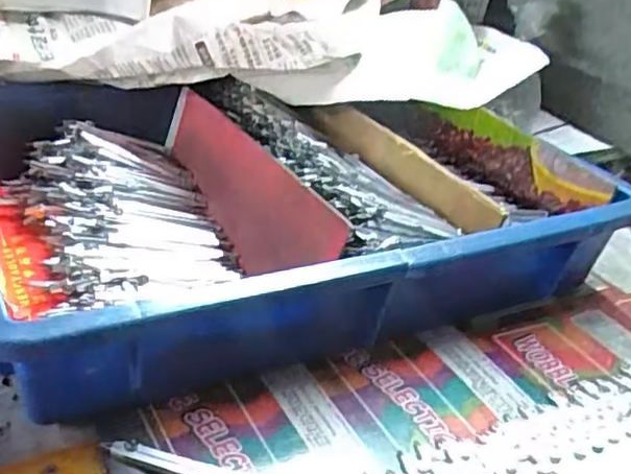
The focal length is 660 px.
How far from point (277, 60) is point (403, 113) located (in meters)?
0.125

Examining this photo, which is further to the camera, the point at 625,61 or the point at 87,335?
the point at 625,61

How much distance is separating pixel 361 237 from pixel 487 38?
309 mm

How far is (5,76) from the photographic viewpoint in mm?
490

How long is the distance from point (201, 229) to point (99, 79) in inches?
5.80

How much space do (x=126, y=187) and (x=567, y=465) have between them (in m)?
0.326

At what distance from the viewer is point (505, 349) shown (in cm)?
43.6

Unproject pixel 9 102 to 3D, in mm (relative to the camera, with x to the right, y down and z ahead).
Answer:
(-237, -104, 497)

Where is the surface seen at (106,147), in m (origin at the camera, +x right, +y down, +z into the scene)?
(-0.158, -0.068, 0.492)

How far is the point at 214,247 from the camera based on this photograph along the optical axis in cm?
45.2

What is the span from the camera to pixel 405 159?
482mm

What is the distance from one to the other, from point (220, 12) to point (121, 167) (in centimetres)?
15.7

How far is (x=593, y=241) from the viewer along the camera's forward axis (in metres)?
0.458

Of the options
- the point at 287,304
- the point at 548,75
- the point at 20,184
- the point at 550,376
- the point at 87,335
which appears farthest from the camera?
the point at 548,75

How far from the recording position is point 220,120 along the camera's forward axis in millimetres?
500

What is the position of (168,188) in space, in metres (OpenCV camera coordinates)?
(-0.110, -0.036, 0.488)

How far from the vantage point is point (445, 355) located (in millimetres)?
422

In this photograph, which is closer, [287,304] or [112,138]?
[287,304]

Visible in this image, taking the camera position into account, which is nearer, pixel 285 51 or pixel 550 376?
pixel 550 376

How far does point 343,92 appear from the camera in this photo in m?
0.523

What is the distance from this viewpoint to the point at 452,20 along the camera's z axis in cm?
58.3

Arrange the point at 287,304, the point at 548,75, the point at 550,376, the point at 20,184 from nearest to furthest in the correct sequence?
the point at 287,304
the point at 550,376
the point at 20,184
the point at 548,75

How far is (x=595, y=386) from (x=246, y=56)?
31.6 cm
